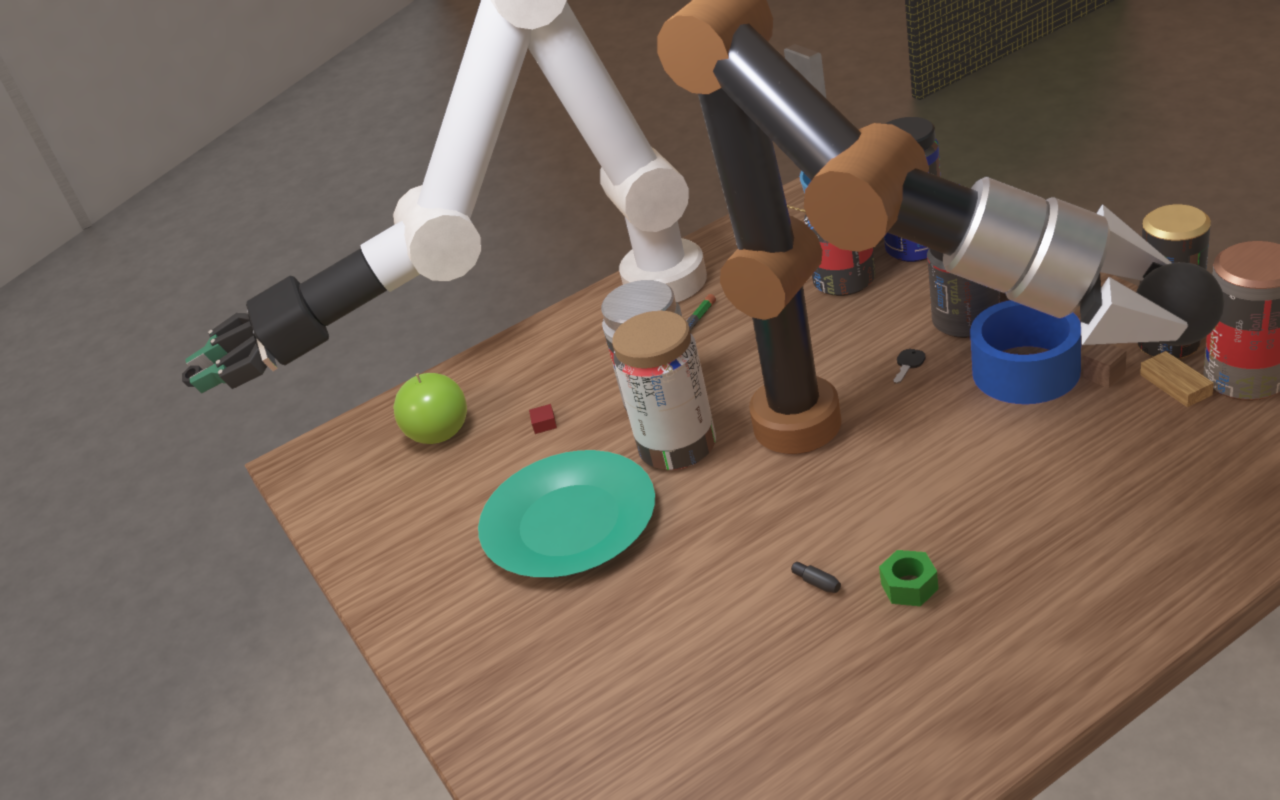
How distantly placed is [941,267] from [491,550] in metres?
0.487

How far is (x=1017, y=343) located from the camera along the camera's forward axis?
1174 millimetres

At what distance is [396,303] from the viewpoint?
3.272 metres

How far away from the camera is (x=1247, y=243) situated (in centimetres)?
102.8

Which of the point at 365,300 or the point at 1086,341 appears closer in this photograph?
the point at 1086,341

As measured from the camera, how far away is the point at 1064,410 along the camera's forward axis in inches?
43.13

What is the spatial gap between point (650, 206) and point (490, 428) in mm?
280

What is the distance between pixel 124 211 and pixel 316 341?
3.216 metres

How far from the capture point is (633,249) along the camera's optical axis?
1.345 metres

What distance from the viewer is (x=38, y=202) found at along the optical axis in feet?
12.752

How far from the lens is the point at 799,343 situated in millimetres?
1068

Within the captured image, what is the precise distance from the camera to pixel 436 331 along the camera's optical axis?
10.252 ft

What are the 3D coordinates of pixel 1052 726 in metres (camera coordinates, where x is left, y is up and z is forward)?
(-0.281, -0.222, 0.852)

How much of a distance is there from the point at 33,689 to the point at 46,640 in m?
0.130

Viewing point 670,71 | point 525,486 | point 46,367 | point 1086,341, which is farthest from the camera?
point 46,367

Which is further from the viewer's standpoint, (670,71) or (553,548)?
(553,548)

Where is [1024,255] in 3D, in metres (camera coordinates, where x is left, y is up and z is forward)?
(-0.252, 0.095, 0.820)
